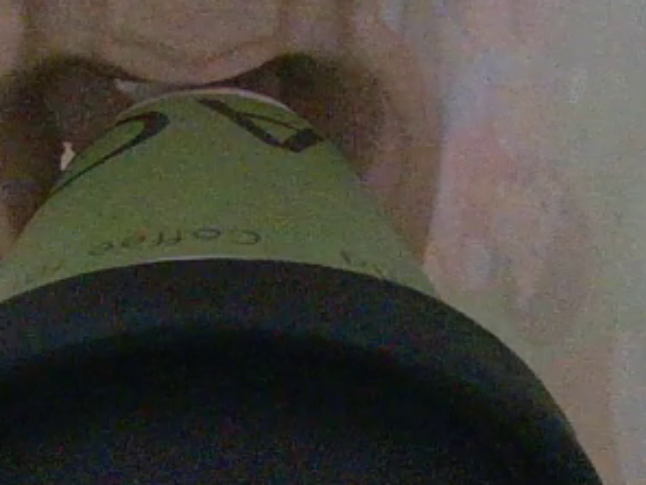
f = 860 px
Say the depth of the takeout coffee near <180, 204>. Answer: 10.3 centimeters.
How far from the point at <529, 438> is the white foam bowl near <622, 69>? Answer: White foam bowl not visible.
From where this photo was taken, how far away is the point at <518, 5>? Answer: 21.5 centimeters.
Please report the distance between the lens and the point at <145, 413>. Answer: 7.1 centimeters.
